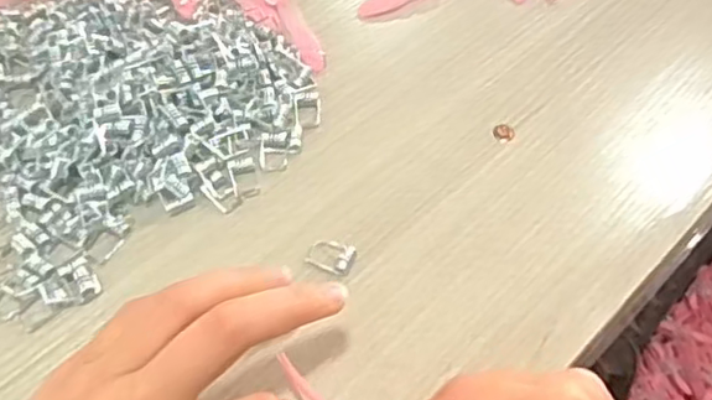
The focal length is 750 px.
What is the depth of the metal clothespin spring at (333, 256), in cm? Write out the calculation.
Endpoints: (308, 249), (354, 263)
Physical size ≈ 2.4 cm
Size in pixels = √((354 - 308)² + (263 - 249)²) = 48 px
Depth = focal length · physical size / size in pixels = 750 · 2.4 / 48 = 37.5 cm
